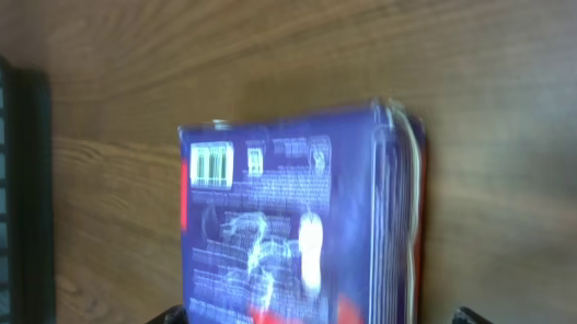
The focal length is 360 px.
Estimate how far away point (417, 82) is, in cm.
17.4
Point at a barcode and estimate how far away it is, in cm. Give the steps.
Location: (212, 154)
Endpoints: (211, 143), (211, 186)
Apparent span = 186 − 143 = 43 px
Real span ≈ 2.1 cm
Depth = focal length × real span ÷ apparent span = 360 × 2.1 ÷ 43 = 17.6 cm
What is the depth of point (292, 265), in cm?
15.3
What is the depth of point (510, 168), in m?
0.15
